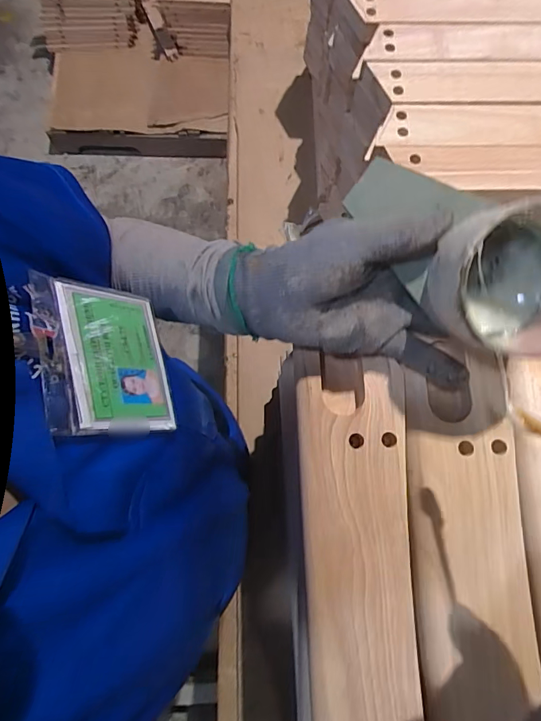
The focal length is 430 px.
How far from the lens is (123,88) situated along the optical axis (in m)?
1.65

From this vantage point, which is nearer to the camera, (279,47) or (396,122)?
(396,122)

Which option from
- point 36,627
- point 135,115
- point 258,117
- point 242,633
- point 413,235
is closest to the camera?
point 36,627

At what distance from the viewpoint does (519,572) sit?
0.907 feet

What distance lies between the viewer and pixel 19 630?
197 mm

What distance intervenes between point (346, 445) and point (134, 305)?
0.571 ft

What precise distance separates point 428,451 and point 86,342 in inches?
9.08

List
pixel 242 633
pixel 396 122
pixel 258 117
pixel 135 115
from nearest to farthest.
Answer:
pixel 396 122, pixel 242 633, pixel 258 117, pixel 135 115

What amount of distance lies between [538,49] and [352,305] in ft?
1.14

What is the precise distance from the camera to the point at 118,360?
27.0 centimetres

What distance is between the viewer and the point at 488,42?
16.09 inches

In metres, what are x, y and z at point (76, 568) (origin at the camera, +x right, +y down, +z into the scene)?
(-0.098, 0.106, 0.220)

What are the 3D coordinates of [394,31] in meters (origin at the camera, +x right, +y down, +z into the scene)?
(0.116, -0.309, 0.409)

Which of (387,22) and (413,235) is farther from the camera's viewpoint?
(387,22)

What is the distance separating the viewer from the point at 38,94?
1.67 meters

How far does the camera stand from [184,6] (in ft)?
4.66

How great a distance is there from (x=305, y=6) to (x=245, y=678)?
103.5 centimetres

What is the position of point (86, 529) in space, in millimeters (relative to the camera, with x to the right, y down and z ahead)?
(-95, 87, 223)

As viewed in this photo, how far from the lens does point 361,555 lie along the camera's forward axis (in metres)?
0.28

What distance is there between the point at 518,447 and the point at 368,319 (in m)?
0.14

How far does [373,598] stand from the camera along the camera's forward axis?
269mm

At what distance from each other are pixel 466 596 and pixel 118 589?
0.691ft

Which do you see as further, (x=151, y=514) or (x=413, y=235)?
(x=151, y=514)
